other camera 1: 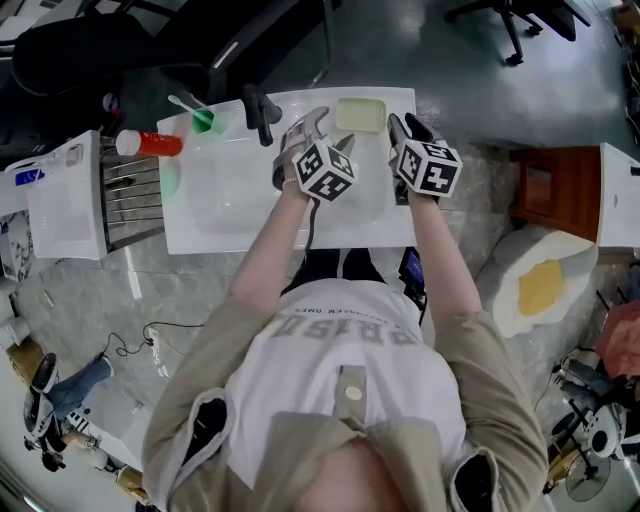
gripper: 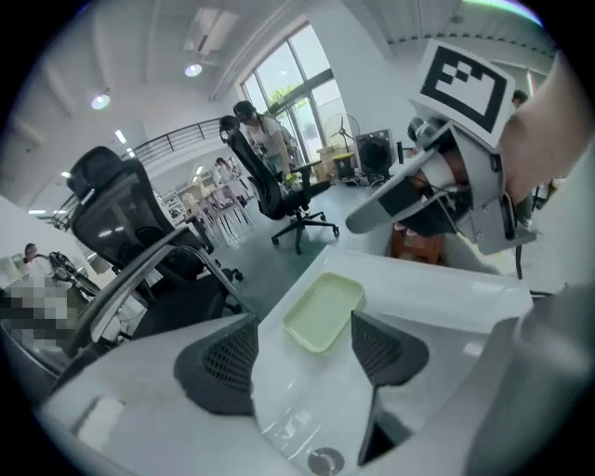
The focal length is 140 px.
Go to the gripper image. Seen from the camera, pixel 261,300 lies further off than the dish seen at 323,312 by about 0.65m.
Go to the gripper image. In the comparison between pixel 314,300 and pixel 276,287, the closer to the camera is pixel 314,300.
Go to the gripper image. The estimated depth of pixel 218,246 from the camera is 1.87m.
